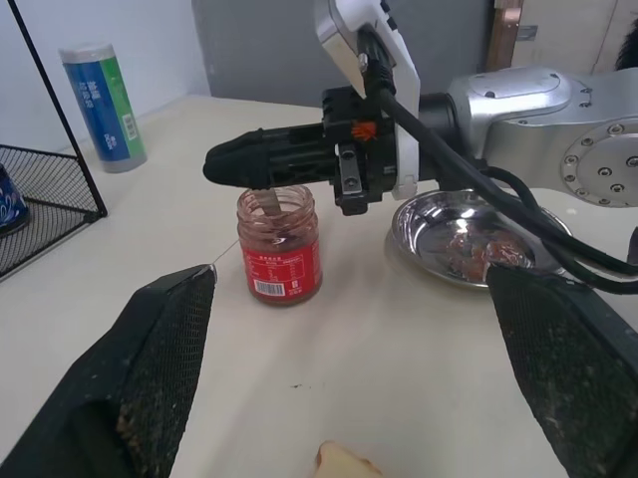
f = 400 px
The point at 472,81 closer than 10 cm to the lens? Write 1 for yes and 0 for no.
0
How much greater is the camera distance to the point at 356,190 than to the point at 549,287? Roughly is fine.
About 13 cm.
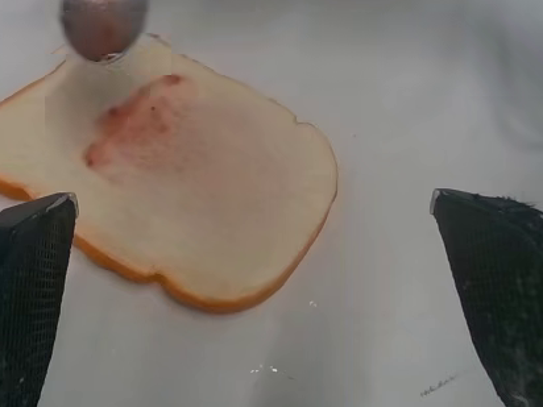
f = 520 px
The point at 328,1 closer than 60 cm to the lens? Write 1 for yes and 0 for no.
1
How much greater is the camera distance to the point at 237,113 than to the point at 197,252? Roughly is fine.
About 5 cm.
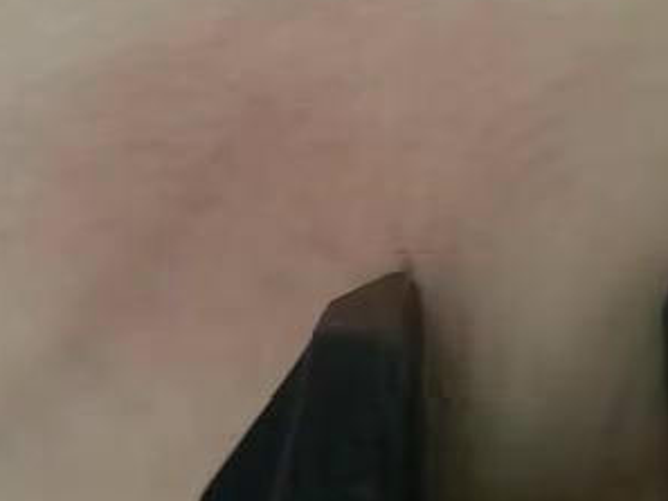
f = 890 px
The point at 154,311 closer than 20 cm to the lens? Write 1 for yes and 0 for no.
1
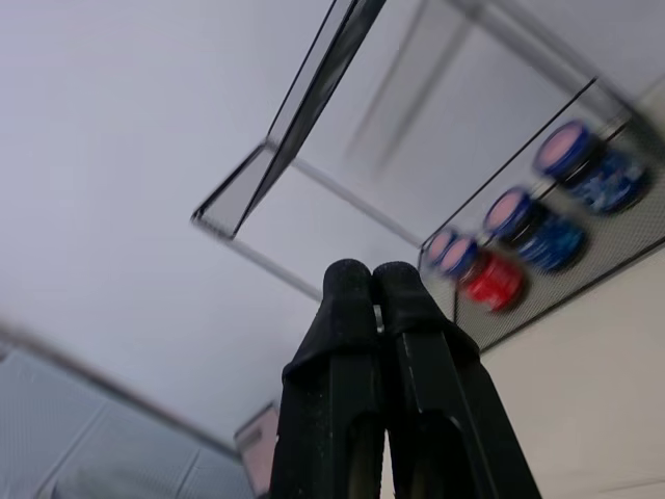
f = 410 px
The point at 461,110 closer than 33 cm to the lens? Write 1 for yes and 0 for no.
0
